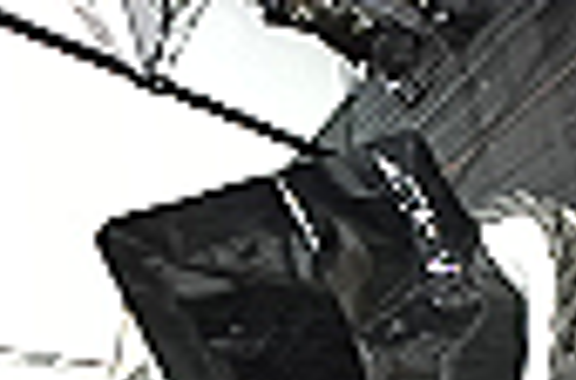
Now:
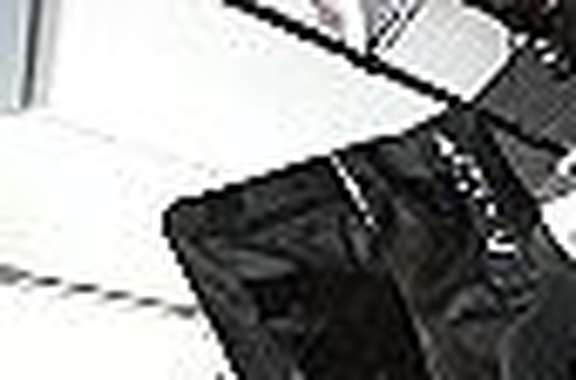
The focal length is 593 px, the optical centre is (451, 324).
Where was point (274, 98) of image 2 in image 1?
[88, 125]
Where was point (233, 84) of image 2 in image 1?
[34, 109]
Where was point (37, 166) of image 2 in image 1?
out of view
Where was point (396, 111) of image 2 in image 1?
[236, 142]
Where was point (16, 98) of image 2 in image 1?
out of view
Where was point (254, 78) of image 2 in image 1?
[59, 101]
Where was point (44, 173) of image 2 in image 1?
out of view
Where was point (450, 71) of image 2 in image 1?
[292, 99]
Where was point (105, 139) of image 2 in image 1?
out of view
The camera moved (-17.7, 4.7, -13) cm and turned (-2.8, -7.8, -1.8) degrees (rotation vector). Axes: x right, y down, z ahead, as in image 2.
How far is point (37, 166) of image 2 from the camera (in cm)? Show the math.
In image 1: out of view, so can't triangulate
Estimated depth ≈ 173.8 cm
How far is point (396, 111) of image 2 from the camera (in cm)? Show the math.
In image 1: (236, 142)
Lens distortion: small
Without the rotation = (236, 142) rotated by (2.8, 7.8, 1.8) degrees = (327, 112)
Parallax in x = 327 - 396 = -69 px
Pixels from centre = 327 - 451 = -124 px
Depth = (focal length · move right - pixels from centre · move ahead) / parallax = (593 · (-17.7) - (-124) · (-13)) / (-69) = (-10496.1 - 1612) / (-69) = -12108.1 / (-69) = 175.5 cm
